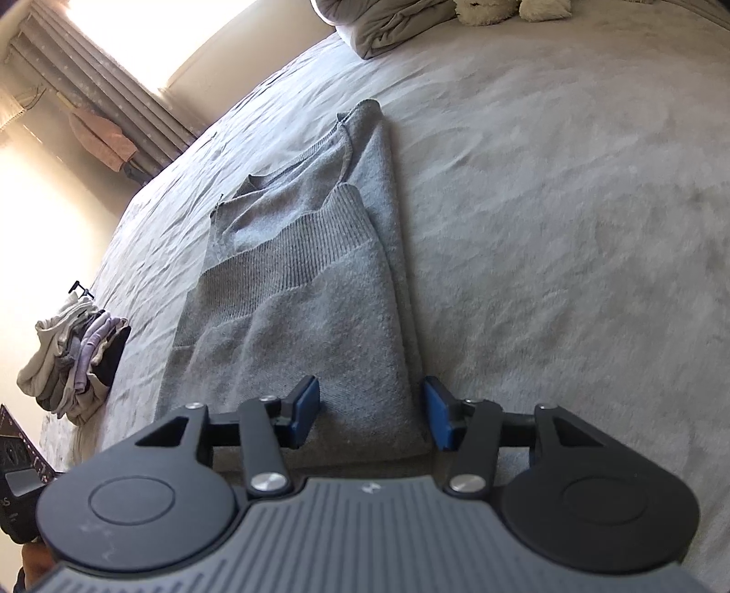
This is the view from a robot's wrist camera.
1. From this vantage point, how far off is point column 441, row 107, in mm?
Maybe 295 millimeters.
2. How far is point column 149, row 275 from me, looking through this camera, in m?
Depth: 0.56 meters.
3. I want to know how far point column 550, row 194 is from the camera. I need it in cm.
It's roughly 18 centimeters from the lens.
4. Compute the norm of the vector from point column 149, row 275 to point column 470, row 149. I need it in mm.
Best guess: 599 millimeters.
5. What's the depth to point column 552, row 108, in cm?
Estimated at 21 centimeters.
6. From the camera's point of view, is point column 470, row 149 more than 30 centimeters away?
nope
